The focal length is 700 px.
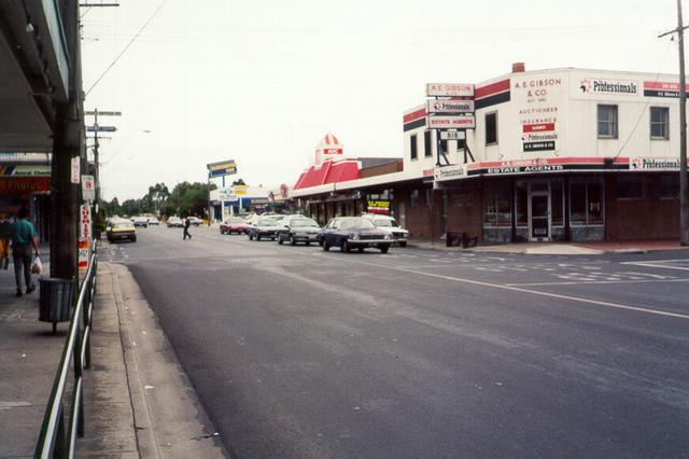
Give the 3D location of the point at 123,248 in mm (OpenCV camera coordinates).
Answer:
(-11834, 1008, 37656)

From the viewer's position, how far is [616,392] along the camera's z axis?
6652 millimetres

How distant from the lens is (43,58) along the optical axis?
11.2 metres

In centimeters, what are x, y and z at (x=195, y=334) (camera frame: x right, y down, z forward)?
(-215, 152, 1016)

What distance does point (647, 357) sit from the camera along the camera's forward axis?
8.16 m

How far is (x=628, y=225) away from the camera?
33.4m

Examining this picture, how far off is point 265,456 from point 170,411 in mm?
1631

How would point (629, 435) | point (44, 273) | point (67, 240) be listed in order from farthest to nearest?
point (44, 273)
point (67, 240)
point (629, 435)

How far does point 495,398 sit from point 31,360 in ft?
17.4

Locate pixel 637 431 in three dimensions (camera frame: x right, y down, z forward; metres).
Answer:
(2.30, 1.58, 5.51)

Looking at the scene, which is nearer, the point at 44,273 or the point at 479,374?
the point at 479,374

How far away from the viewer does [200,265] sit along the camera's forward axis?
22.8 metres

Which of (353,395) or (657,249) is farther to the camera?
(657,249)

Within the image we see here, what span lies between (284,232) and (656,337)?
30.3m

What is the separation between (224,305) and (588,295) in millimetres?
7054

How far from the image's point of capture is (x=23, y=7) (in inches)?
319

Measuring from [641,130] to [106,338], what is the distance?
29.6 metres

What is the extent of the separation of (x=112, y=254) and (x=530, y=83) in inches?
812

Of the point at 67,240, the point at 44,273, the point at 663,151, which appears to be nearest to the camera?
the point at 67,240

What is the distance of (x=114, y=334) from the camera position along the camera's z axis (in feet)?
33.5

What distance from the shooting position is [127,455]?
5109mm

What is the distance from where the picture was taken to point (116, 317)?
39.1ft

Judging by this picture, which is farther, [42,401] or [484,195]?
[484,195]
